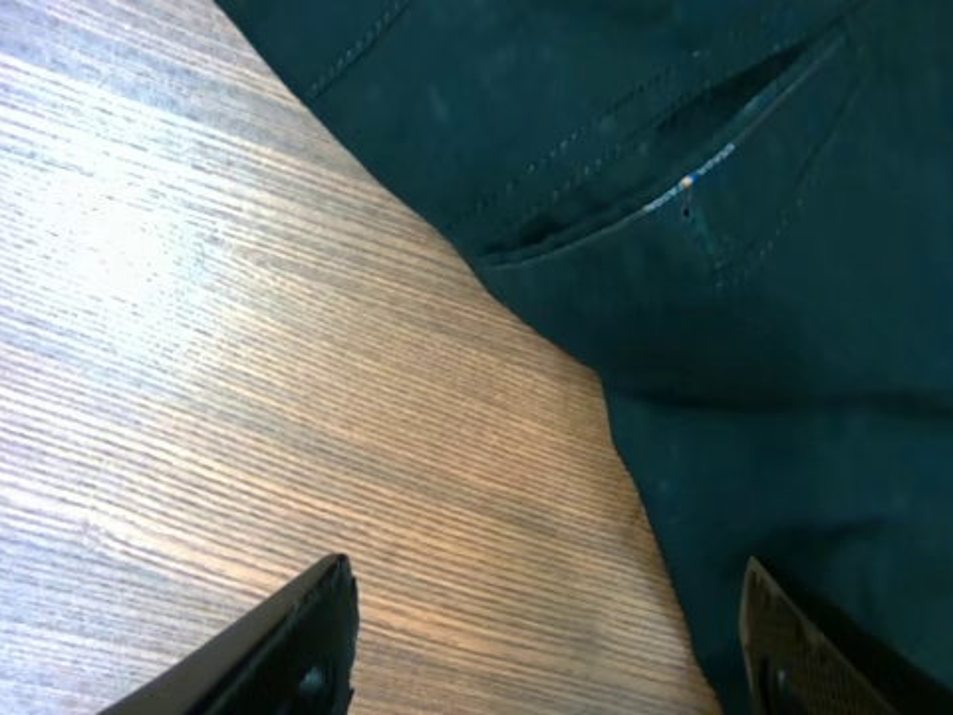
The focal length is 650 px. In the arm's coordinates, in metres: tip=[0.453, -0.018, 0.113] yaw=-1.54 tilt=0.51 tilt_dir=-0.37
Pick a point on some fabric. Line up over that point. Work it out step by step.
Fabric: at (820, 207)
Spot straight below the gripper: (473, 463)
Offset right in the picture ≈ 0.079 m
Offset up in the picture ≈ 0.073 m
Picture right, in the arm's axes = (cos(yaw), sin(yaw)) = (cos(-1.54), sin(-1.54)) = (0.031, -1.000)
Picture up, in the arm's axes = (-sin(yaw), cos(yaw)) = (1.000, 0.031)
Move = offset right × picture right + offset up × picture up = 0.079 × (0.031, -1.000) + 0.073 × (1.000, 0.031) = (0.075, -0.077) m
New position = tip + move = (0.453, -0.018) + (0.075, -0.077) = (0.528, -0.095) m
Length of the move = √(0.075² + (-0.077)²) = 0.107 m
Lined up before moving (within 0.02 m)? 0.107 ≥ 0.02, so no
